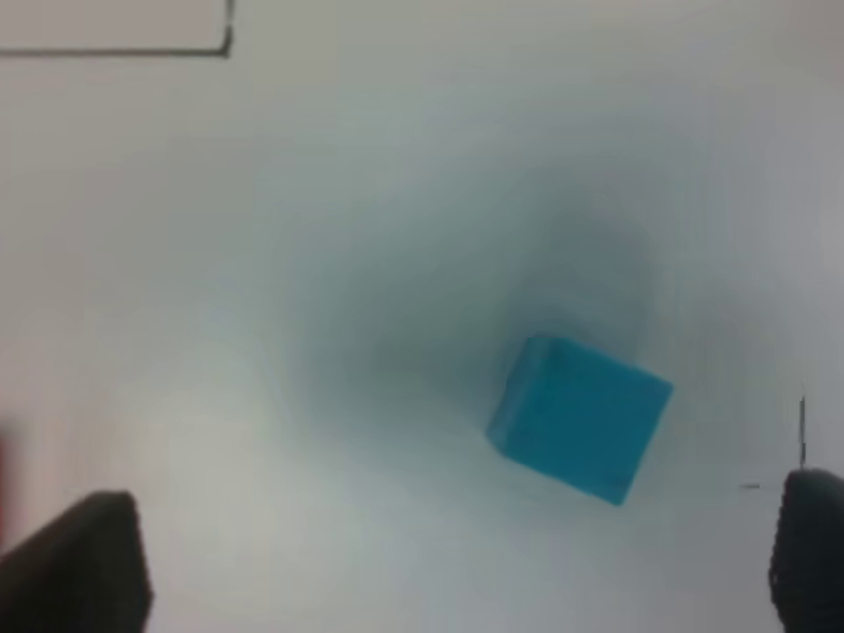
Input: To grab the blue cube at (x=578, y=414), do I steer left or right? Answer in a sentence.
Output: With the gripper as reference, the blue cube at (x=578, y=414) sits to the right.
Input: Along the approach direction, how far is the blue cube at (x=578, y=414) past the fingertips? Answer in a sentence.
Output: In the gripper's forward direction, the gap from the tips to the blue cube at (x=578, y=414) measures 10.9 centimetres.
